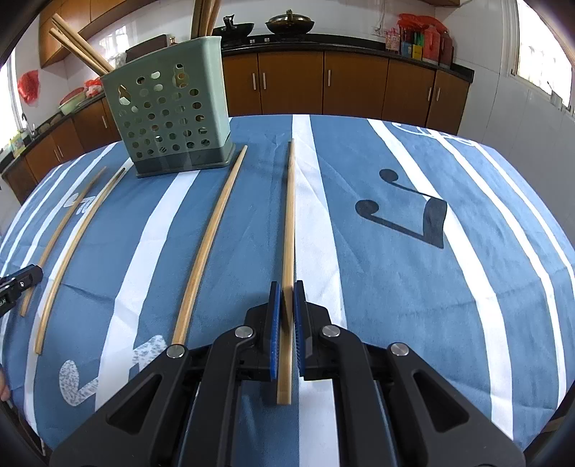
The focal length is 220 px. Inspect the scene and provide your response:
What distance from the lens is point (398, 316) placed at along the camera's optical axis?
11.8 centimetres

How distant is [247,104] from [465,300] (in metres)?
1.418

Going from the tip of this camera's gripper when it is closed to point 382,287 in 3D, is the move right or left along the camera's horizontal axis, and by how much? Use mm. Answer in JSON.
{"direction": "right", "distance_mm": 60}

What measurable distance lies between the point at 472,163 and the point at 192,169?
0.427 m

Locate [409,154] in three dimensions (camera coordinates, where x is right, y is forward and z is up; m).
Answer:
(0.167, 0.259, 0.108)

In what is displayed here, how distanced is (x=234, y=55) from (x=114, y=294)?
1355mm

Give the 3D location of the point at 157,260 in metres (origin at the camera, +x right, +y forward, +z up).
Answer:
(-0.101, 0.150, -0.021)

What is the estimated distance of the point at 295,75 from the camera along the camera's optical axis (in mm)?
1075

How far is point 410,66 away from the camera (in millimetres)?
970

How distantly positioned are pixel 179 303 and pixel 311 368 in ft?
0.328

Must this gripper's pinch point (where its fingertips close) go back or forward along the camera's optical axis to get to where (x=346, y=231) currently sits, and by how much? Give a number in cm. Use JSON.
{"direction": "forward", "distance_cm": 3.7}

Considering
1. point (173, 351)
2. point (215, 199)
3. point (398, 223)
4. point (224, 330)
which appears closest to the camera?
point (173, 351)

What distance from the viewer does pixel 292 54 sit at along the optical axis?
0.968m

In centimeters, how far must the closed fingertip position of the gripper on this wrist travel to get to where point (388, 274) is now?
6.9

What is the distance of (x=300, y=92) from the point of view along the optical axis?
3.804 ft

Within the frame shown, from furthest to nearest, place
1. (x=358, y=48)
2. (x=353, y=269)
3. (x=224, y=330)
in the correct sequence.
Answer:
1. (x=358, y=48)
2. (x=353, y=269)
3. (x=224, y=330)

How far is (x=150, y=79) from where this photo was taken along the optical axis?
144 millimetres

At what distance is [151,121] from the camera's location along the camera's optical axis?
18.3cm

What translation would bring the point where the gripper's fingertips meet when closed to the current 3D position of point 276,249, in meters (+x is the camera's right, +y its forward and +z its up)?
(-0.009, 0.027, 0.025)

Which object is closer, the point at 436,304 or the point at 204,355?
the point at 204,355

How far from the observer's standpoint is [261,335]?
0.082m

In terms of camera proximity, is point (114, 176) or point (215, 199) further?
point (114, 176)

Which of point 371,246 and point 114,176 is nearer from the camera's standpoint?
point 371,246

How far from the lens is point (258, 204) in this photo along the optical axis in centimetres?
18.9

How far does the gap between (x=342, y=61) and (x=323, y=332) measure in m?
1.440

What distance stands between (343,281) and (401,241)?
62mm

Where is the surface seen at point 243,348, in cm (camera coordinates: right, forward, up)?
(-1.6, 7.3, -4.2)
